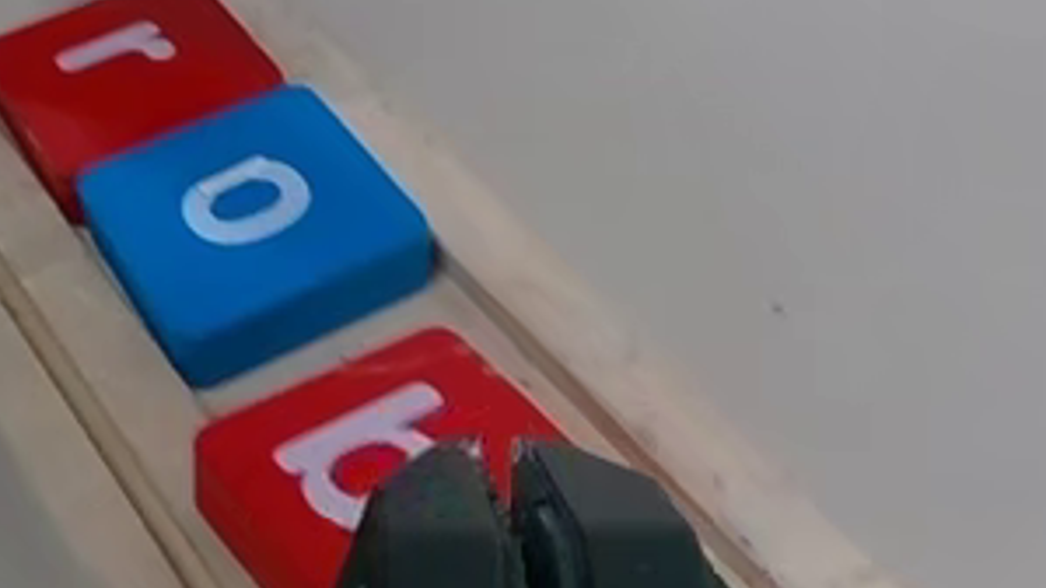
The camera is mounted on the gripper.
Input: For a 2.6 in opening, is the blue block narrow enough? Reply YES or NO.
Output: YES
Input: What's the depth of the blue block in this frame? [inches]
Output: about 6.1 in
